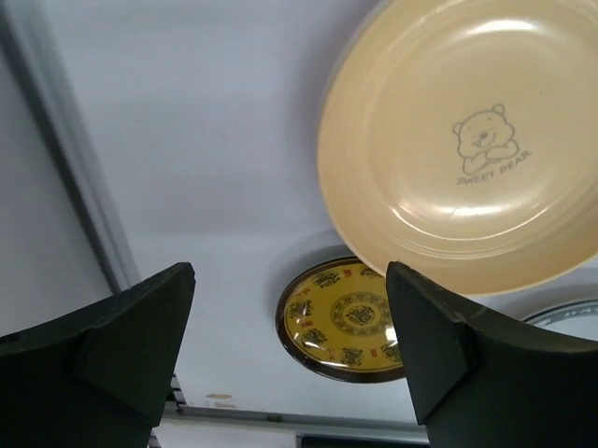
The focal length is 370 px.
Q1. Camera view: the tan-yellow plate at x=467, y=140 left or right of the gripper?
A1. Right.

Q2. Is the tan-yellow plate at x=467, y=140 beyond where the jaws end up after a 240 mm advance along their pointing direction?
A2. No.

